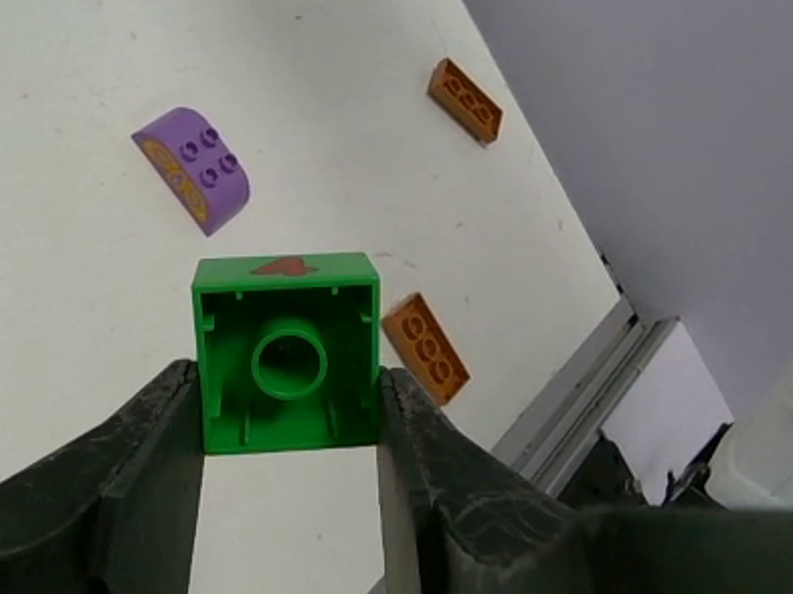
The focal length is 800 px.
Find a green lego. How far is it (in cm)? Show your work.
Location: (288, 338)
Opposite edges: (284, 258), (293, 449)
Apparent size = √((293 − 284)² + (449 − 258)²) = 191 px
Real size ≈ 3.6 cm
Distance = focal length × real size ÷ apparent size = 800 × 3.6 ÷ 191 = 15.1 cm
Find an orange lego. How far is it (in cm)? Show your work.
Location: (413, 332)
Opposite edges: (398, 305), (452, 395)
Apparent size = √((452 − 398)² + (395 − 305)²) = 105 px
Real size ≈ 6.5 cm
Distance = focal length × real size ÷ apparent size = 800 × 6.5 ÷ 105 = 49.5 cm
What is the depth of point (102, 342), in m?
0.358
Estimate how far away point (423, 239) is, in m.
0.522
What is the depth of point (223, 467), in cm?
38.0
